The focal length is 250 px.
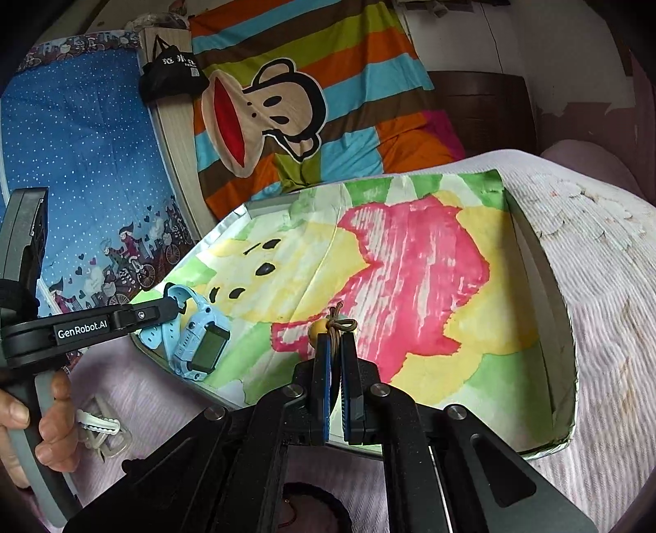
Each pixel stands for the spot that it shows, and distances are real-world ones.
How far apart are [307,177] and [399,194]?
93.7cm

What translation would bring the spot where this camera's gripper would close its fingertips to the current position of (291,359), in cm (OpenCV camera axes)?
(-2.7, 2.0, 3.6)

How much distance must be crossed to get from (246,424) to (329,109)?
1356 millimetres

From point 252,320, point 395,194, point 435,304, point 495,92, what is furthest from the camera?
point 495,92

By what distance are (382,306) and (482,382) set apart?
9.0 cm

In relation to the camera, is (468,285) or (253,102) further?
(253,102)

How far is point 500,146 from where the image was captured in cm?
104.1

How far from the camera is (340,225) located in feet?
0.891

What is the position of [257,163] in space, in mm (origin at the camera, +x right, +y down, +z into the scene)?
(-338, -528, 1061)

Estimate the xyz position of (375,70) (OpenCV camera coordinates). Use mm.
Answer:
(228, -1027, 930)

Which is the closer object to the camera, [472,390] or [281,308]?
[472,390]

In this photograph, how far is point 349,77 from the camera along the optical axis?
993mm

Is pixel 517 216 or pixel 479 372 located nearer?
pixel 479 372

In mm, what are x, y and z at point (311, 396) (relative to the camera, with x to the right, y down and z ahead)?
(-6, 39, 76)

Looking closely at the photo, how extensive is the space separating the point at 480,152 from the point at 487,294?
4.547ft

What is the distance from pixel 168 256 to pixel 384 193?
3.307 feet

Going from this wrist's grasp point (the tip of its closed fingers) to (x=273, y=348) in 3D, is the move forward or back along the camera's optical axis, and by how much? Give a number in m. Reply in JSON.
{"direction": "forward", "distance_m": 0.047}

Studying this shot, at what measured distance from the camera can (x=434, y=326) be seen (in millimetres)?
155

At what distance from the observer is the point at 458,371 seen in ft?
0.415

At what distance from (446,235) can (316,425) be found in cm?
20.0

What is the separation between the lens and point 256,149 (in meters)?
1.060

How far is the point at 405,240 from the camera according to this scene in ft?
0.738

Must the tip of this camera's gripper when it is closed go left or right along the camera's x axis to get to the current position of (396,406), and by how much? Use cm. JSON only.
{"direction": "right", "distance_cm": 1.9}

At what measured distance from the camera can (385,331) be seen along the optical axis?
163mm

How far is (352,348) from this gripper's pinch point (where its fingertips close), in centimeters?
2.9

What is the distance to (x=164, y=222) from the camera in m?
0.900

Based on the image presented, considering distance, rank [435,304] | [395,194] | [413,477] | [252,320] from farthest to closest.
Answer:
[395,194] → [252,320] → [435,304] → [413,477]
